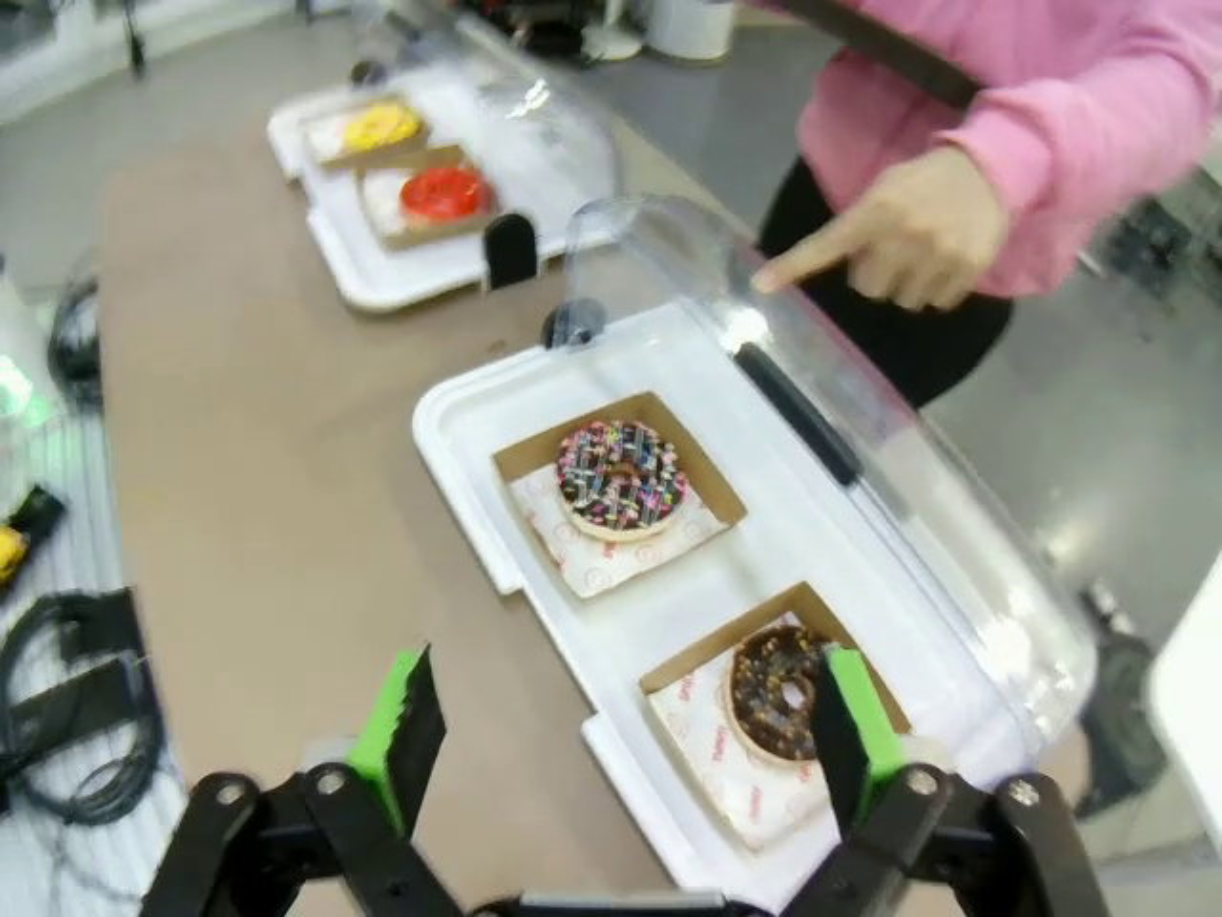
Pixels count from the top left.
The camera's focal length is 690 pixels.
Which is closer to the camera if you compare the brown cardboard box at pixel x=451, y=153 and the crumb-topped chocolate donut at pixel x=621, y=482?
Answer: crumb-topped chocolate donut
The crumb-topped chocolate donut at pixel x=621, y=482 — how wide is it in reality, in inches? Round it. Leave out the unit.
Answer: 4
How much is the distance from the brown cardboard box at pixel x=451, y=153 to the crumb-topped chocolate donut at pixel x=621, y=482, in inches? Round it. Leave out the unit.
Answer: 19
